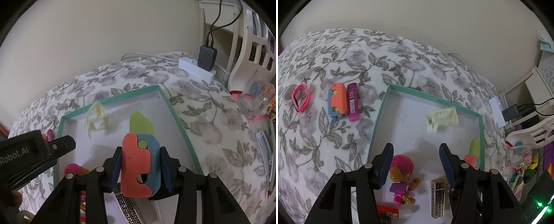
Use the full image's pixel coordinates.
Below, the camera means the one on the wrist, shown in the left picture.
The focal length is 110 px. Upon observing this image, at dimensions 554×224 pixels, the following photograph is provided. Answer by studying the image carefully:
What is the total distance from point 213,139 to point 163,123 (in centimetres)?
9.8

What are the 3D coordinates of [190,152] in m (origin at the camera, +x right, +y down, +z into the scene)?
(0.069, 0.043, 0.131)

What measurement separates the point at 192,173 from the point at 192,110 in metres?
0.15

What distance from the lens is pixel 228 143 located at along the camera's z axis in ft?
0.46

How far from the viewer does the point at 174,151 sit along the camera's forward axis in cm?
15.3

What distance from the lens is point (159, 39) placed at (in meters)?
0.34

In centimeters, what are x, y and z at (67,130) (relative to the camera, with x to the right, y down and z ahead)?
(-16.7, 2.0, 20.4)

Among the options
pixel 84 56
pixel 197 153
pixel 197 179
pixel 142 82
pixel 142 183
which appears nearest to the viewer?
pixel 197 179

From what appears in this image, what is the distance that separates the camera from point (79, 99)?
0.27m

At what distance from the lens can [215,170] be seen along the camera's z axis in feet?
0.40

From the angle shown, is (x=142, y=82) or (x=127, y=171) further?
(x=142, y=82)

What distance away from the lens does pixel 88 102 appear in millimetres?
250

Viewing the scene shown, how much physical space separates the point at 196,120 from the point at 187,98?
57mm

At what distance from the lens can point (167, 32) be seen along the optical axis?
0.31 meters

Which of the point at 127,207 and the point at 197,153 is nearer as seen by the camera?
the point at 127,207

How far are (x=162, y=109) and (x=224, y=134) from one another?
0.444 ft

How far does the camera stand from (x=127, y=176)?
93mm
